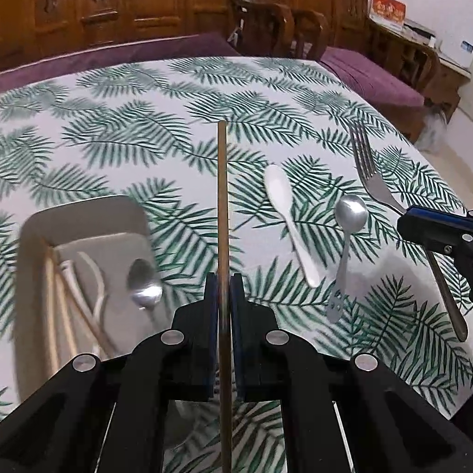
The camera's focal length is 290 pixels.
> In a mirror-image copy of this photo, is the white spoon at (278, 189) to the left or right of the steel spoon at (144, 288)?
left
> A gripper sweeps horizontally across the image from the right edge to the left edge. Which does it pass first, the steel spoon at (144, 288) or the wooden chopstick at (221, 193)?
the wooden chopstick
> A robot reported the wooden chopstick at (221, 193) as the more distant object compared with the white spoon at (278, 189). Was that report accurate?
no
> If a radar at the camera scanned the scene, which of the steel spoon at (144, 288) or the wooden chopstick at (221, 193) would give the shorter echo delay?
the wooden chopstick
> If you counted objects on each side of the photo's vertical midline, which side's count, right or left, would include the bin at (40, 220)?
left
